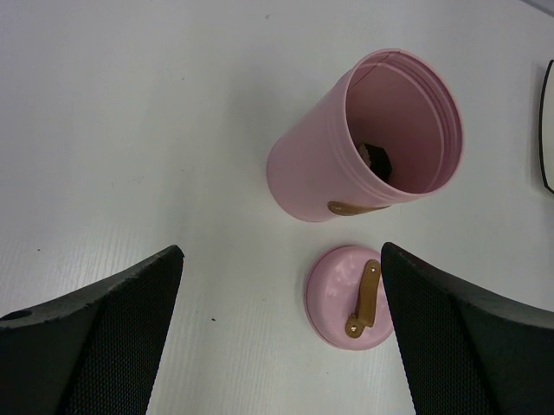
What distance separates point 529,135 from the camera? 0.511 meters
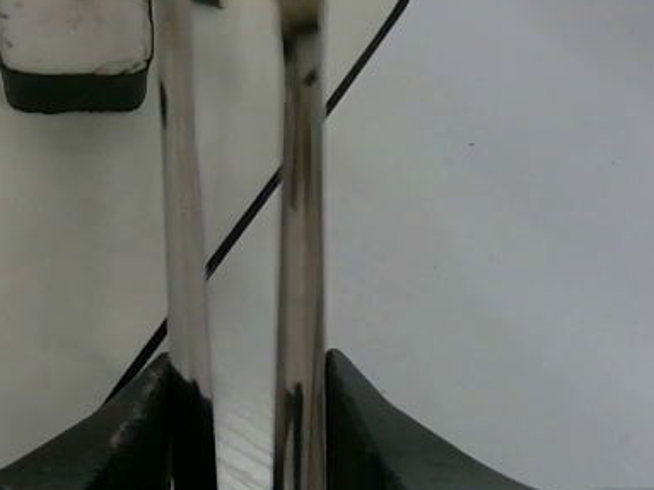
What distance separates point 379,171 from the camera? 0.235 meters
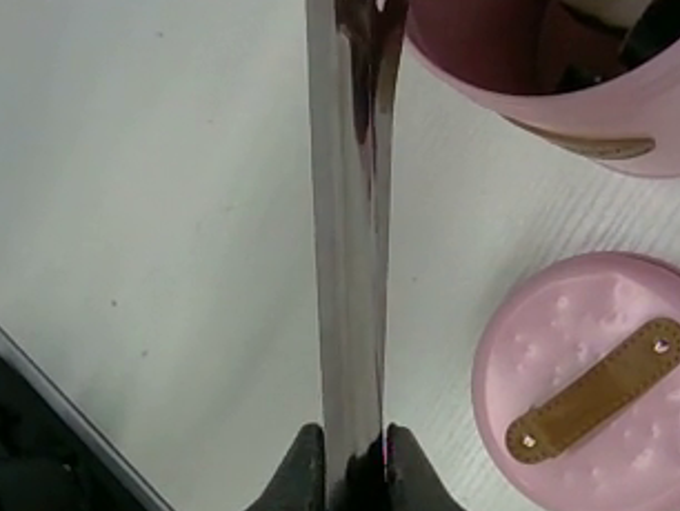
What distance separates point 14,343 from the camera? 0.528 meters
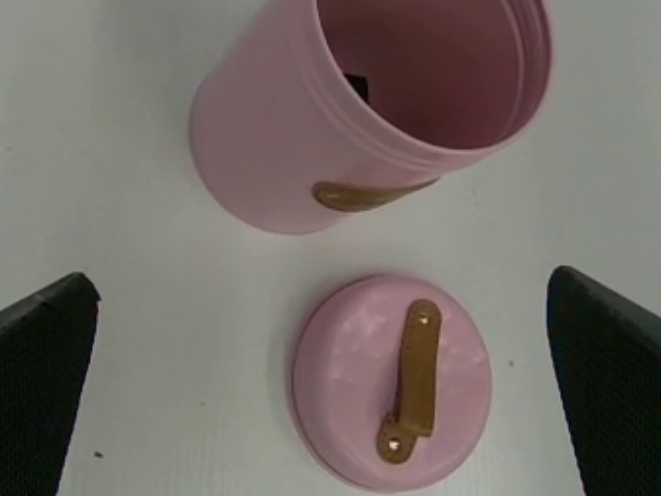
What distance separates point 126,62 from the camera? 0.379 meters
